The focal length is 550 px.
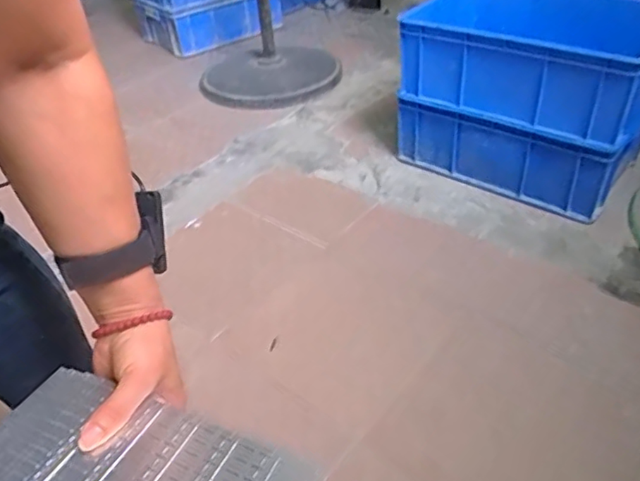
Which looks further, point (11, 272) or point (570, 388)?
point (570, 388)

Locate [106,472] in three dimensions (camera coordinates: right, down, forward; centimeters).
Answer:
(-14.0, 15.3, 36.7)

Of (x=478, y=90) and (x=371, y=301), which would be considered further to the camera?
(x=478, y=90)

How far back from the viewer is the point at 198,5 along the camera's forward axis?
6.771ft

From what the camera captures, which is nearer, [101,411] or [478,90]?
[101,411]

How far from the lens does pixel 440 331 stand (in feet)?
3.020

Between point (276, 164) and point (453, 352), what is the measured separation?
0.715m

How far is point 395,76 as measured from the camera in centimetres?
171.6

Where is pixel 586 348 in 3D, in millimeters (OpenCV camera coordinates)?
(414, 167, 859)

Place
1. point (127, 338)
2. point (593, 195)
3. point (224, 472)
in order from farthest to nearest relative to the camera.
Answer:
point (593, 195)
point (127, 338)
point (224, 472)

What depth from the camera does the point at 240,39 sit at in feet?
7.134

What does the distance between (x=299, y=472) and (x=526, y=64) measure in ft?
2.925

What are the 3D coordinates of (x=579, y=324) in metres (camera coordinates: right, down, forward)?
(0.418, 0.135, 0.892)

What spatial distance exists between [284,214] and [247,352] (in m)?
0.390

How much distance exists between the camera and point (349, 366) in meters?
0.880

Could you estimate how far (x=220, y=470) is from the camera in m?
0.367

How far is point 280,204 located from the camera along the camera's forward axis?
1257mm

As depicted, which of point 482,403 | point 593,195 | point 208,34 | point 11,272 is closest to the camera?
point 11,272

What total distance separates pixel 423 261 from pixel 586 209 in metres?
0.354

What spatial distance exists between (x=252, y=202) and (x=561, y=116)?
669mm

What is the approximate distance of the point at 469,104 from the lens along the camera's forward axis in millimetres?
1136

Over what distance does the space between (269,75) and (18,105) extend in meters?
1.522

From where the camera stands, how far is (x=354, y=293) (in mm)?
1006
